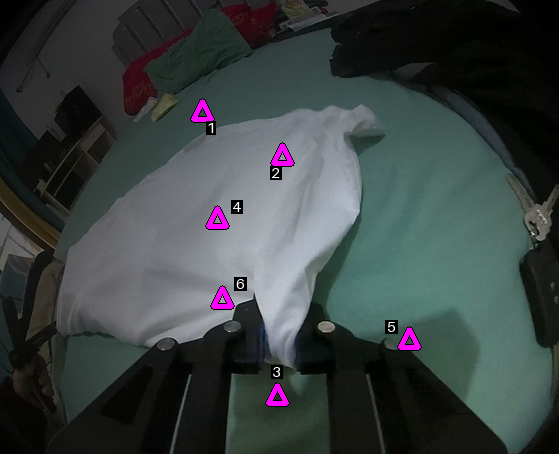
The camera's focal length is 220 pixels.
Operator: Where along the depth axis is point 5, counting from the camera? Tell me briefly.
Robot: Roughly 8.7 cm.
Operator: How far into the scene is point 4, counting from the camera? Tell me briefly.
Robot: 15.7 cm, roughly.
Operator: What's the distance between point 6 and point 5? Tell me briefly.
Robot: 11.4 cm
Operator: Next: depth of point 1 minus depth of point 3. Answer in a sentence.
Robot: Point 1 is 30.7 cm farther back.
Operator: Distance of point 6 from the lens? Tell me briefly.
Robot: About 12.9 cm from the camera.
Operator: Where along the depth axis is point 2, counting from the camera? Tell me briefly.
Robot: Around 16.6 cm.
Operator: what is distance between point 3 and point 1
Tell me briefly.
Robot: Best guess: 50.6 cm.
